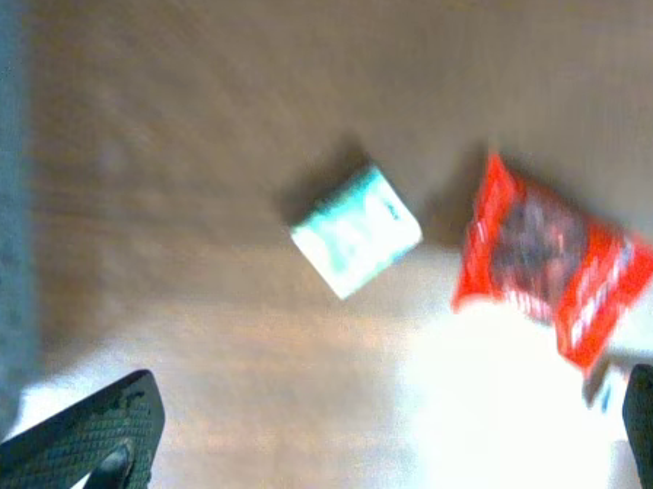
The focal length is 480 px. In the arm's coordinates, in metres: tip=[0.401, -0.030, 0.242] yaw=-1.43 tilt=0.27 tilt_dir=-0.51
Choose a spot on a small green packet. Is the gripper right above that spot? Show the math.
Small green packet: at (357, 233)
Going straight down, the gripper lands at: (337, 196)
Error right in the image ≈ 0.013 m
Error up in the image ≈ -0.024 m
Image right, in the arm's axes = (cos(yaw), sin(yaw)) = (cos(-1.43), sin(-1.43)) = (0.140, -0.990)
Image up, in the arm's axes = (-sin(yaw), cos(yaw)) = (0.990, 0.140)
Move = error right × image right + error up × image up = 0.013 × (0.140, -0.990) + (-0.024) × (0.990, 0.140) = (-0.022, -0.016) m
Goal = tip + move = (0.401, -0.030) + (-0.022, -0.016) = (0.379, -0.046) m
Distance to move = √((-0.022)² + (-0.016)²) = 0.027 m
Lined up (within 0.02 m)? 0.027 ≥ 0.02, so no
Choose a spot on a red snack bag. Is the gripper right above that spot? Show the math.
Red snack bag: at (551, 262)
Going straight down, the gripper lands at: (337, 196)
Error right in the image ≈ 0.153 m
Error up in the image ≈ -0.049 m
Image right, in the arm's axes = (cos(yaw), sin(yaw)) = (cos(-1.43), sin(-1.43)) = (0.140, -0.990)
Image up, in the arm's axes = (-sin(yaw), cos(yaw)) = (0.990, 0.140)
Move = error right × image right + error up × image up = 0.153 × (0.140, -0.990) + (-0.049) × (0.990, 0.140) = (-0.027, -0.158) m
Goal = tip + move = (0.401, -0.030) + (-0.027, -0.158) = (0.374, -0.188) m
Distance to move = √((-0.027)² + (-0.158)²) = 0.160 m
Lined up (within 0.02 m)? 0.160 ≥ 0.02, so no
